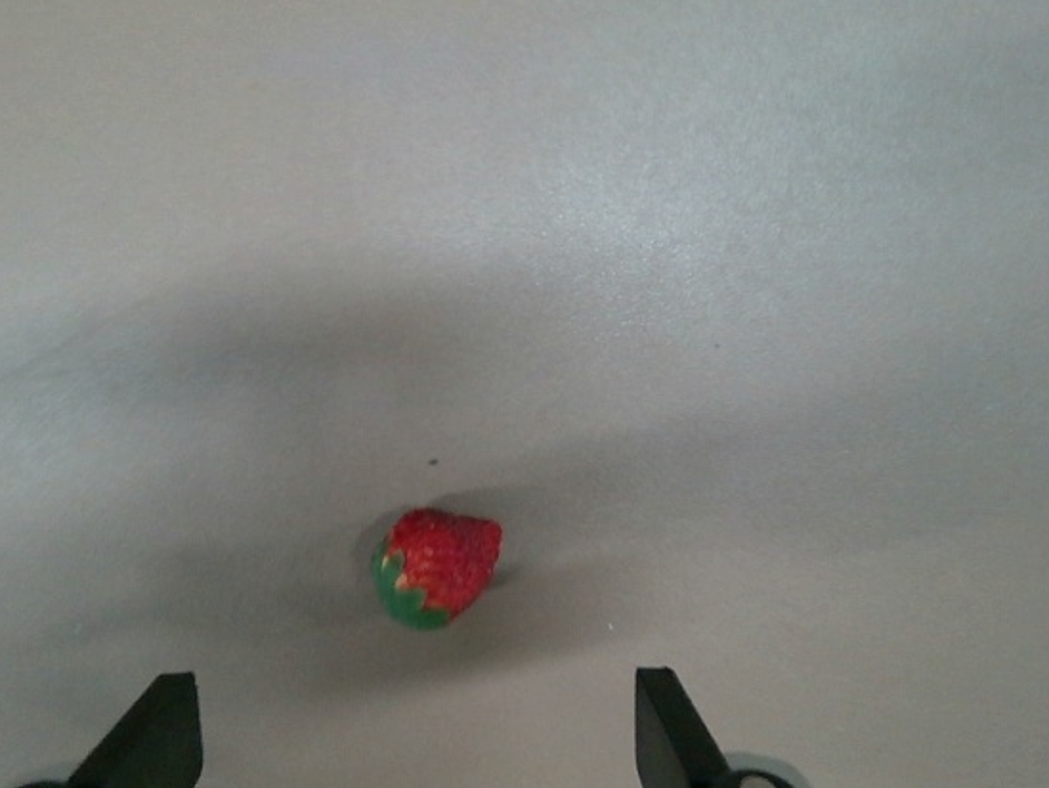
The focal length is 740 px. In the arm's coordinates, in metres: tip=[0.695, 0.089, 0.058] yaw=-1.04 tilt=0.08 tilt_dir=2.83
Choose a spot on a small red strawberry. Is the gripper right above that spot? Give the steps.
Small red strawberry: pixel (434, 561)
Spot straight below the gripper: (434, 607)
Gap right in the picture ≈ 0.000 m
Gap up in the picture ≈ 0.013 m
Picture right, in the arm's axes = (cos(yaw), sin(yaw)) = (cos(-1.04), sin(-1.04)) = (0.506, -0.862)
Picture up, in the arm's axes = (-sin(yaw), cos(yaw)) = (0.862, 0.506)
Move = gap right * picture right + gap up * picture up = 0.000 * (0.506, -0.862) + 0.013 * (0.862, 0.506) = (0.011, 0.007) m
New position = tip + move = (0.695, 0.089) + (0.011, 0.007) = (0.706, 0.096) m
Length of the move = sqrt(0.011^2 + 0.007^2) = 0.013 m
Lined up (within 0.02 m)? 0.013 < 0.02, so yes
